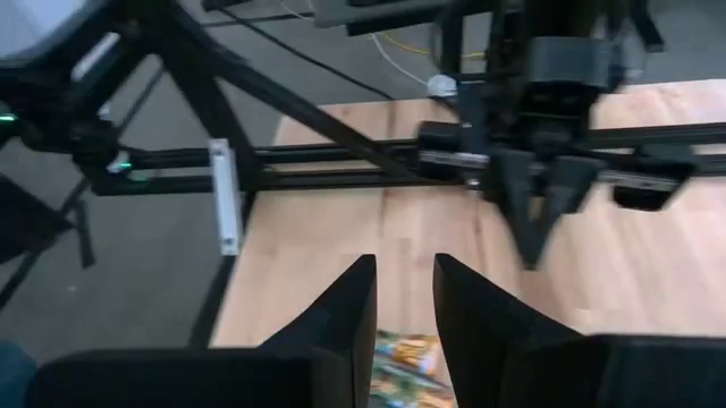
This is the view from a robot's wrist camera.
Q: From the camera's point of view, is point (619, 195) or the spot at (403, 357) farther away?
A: the spot at (403, 357)
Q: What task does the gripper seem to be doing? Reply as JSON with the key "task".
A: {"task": "reaching down to pick up a colorful packet from the table"}
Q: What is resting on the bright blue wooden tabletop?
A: The tabletop isn't bright blue but a light wood color, and what looks like colorful packaging is lying on it.
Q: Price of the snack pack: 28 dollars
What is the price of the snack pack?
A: The snack pack costs 28 dollars.
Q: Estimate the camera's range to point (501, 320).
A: 6 centimetres
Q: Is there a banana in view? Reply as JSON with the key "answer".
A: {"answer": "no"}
